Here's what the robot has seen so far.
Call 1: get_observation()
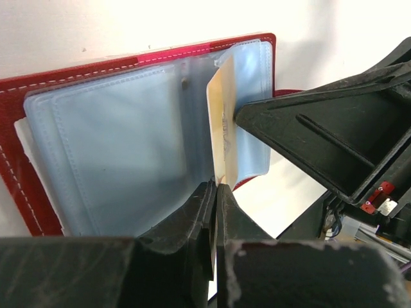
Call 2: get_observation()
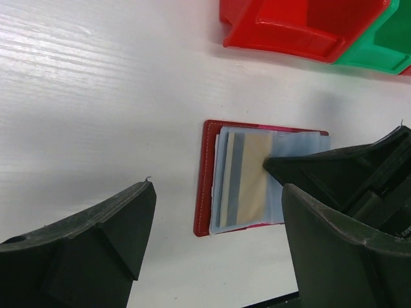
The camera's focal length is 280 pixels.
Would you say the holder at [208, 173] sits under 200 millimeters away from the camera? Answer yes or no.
no
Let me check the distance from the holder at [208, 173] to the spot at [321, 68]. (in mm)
Around 171 millimeters, point to point.
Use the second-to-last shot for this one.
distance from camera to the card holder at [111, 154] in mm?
About 123 millimeters from the camera.
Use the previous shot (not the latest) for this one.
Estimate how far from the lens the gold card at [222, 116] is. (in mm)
The depth is 147 millimeters.
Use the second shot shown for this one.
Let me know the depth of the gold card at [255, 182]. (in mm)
Roughly 267 millimeters from the viewpoint.
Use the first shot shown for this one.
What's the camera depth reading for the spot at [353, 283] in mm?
The camera is 29 millimeters from the spot at [353, 283].
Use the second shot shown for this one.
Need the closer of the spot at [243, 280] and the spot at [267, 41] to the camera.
The spot at [267, 41], by the look of it.
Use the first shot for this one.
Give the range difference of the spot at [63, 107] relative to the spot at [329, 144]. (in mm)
Close to -52 millimeters.
